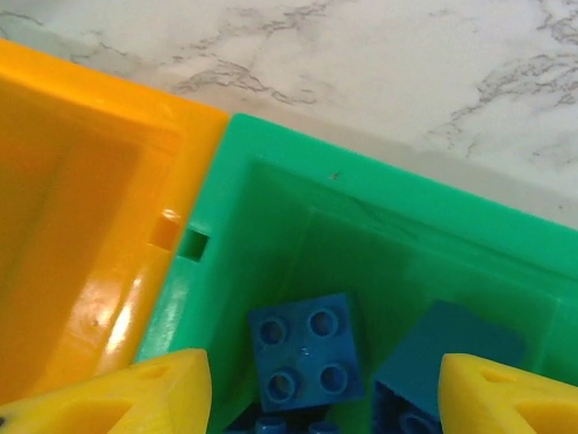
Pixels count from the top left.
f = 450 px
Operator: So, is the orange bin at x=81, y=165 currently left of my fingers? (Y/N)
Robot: Y
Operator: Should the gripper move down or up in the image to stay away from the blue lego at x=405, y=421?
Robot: Up
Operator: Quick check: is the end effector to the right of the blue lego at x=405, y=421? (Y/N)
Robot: N
